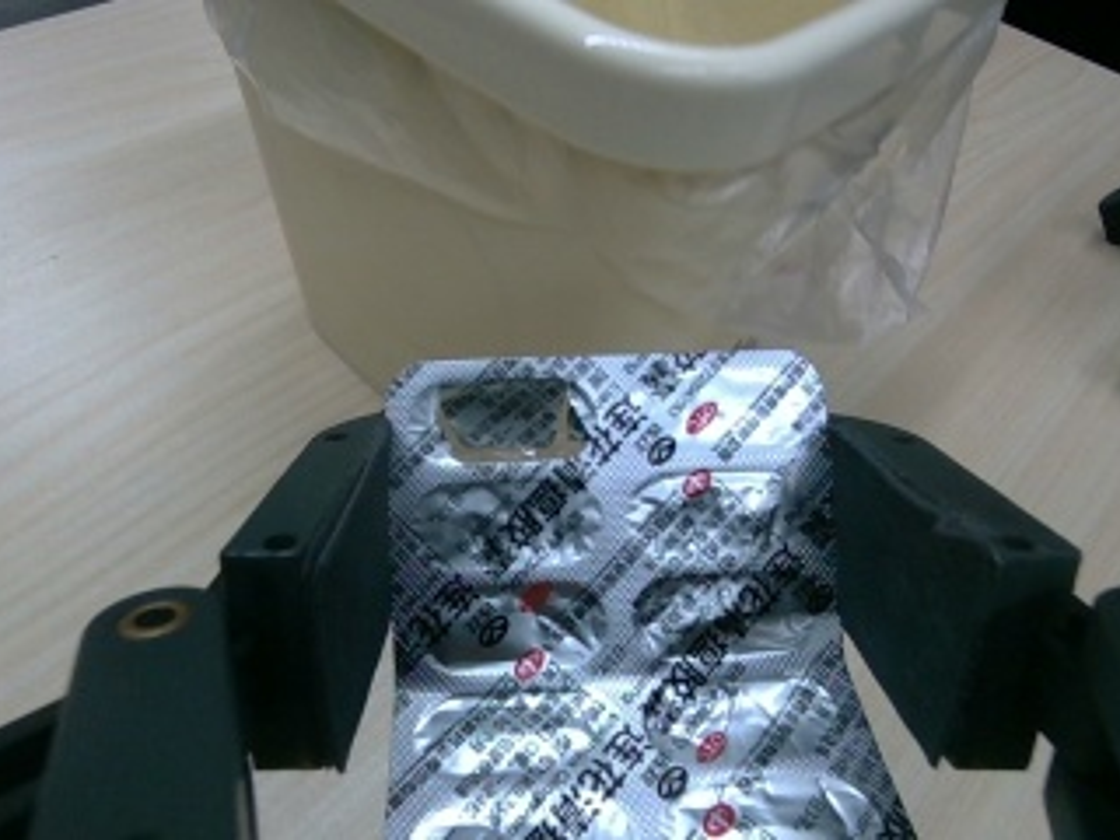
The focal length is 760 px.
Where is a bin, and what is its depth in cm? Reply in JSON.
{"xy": [586, 176], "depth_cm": 12.4}
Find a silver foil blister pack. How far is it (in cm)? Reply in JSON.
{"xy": [628, 708], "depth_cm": 8.9}
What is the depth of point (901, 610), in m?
0.082
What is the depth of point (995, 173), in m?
0.367
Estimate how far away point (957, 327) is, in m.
0.299
